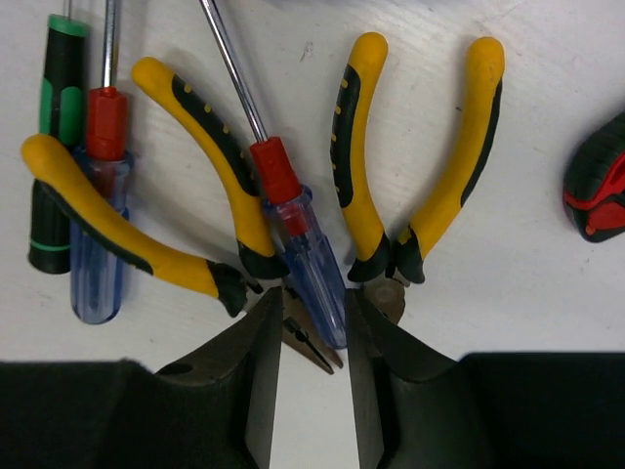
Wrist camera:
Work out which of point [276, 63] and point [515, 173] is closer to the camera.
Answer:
point [276, 63]
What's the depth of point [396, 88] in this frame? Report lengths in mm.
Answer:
about 139 millimeters
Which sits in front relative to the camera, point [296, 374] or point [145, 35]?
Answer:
point [145, 35]
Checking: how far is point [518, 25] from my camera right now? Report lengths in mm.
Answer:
about 130 millimeters
